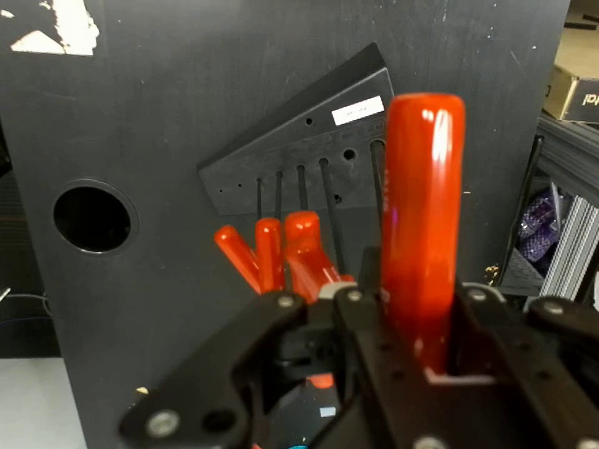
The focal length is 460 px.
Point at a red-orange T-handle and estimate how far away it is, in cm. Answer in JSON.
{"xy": [425, 114], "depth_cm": 11.7}
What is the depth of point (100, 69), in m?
0.390
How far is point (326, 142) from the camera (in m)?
0.398
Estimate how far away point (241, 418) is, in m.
0.085
